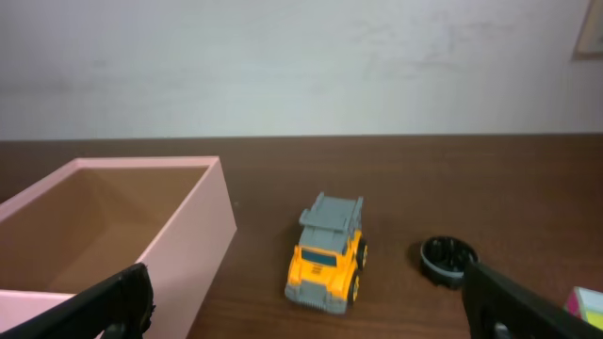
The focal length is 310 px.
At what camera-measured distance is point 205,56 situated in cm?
60.5

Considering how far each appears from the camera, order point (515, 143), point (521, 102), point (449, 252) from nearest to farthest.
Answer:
point (449, 252)
point (515, 143)
point (521, 102)

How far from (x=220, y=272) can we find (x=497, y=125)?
0.577 meters

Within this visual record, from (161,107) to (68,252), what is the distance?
1.288ft

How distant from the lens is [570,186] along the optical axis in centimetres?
40.8

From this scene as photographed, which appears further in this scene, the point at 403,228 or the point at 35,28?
the point at 35,28

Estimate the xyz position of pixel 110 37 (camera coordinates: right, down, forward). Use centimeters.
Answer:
(-38.0, -26.5, 61.1)

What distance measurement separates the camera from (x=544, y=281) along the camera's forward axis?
284mm

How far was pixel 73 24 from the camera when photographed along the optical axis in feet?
2.001

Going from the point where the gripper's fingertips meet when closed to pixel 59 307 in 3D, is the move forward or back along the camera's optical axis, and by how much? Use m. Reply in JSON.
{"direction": "back", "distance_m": 0.028}

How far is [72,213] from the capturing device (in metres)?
0.357

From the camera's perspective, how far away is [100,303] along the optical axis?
0.233ft

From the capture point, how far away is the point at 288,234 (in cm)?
37.4

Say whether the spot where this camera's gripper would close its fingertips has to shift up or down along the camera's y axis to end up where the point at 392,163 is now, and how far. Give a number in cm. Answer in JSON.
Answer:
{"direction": "up", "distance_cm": 4.3}

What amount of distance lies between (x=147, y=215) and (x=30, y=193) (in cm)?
11.9

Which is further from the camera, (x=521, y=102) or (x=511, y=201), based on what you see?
(x=521, y=102)

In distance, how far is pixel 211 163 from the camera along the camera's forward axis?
341mm

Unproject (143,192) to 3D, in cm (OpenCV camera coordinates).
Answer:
(-19.1, 3.0, 37.5)

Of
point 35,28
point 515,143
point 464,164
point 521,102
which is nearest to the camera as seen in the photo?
point 464,164

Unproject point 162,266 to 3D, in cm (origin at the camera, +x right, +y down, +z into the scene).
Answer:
(-10.2, 7.3, 22.8)

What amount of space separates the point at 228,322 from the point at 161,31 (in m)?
0.556

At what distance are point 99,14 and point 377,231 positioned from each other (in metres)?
0.656

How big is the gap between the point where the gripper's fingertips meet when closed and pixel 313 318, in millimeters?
202

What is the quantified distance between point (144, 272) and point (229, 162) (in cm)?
47.6

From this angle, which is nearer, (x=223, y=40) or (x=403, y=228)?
(x=403, y=228)

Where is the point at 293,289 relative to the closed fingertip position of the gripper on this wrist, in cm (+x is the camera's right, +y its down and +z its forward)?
(-0.4, 7.1, 17.2)

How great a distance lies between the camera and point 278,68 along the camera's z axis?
59.8cm
